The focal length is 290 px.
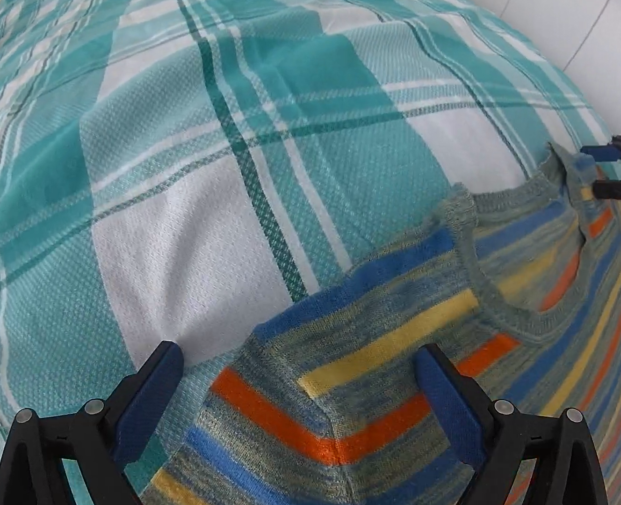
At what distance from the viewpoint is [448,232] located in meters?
0.120

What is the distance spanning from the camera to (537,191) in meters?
0.146

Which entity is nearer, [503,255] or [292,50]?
[503,255]

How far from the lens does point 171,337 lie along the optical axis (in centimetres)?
9.3

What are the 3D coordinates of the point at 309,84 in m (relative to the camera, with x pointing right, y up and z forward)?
(0.000, 0.094, 0.143)

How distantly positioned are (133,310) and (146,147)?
8.0 centimetres

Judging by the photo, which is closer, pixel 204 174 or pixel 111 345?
pixel 111 345

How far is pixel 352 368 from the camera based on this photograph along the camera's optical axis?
0.095 metres

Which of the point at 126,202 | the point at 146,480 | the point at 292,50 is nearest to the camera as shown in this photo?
the point at 146,480

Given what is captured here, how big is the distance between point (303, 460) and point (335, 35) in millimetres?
240

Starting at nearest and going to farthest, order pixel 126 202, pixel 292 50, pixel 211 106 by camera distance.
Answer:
pixel 126 202, pixel 211 106, pixel 292 50

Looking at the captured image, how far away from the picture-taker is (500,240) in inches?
5.04

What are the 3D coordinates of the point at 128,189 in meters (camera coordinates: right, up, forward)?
(-0.082, 0.030, 0.110)

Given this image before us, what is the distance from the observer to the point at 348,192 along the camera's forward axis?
0.410 feet

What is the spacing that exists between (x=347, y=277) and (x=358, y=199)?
0.122 ft

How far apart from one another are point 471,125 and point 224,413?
20.6cm

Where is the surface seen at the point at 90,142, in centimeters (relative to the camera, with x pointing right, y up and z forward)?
(-11.5, 6.0, 11.2)

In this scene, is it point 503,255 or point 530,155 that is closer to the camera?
point 503,255

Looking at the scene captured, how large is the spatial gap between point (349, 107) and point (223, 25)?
0.456ft

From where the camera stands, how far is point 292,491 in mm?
75

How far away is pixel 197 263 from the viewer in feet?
0.342

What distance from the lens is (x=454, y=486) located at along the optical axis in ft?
0.264

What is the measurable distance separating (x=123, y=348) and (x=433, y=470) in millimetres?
132
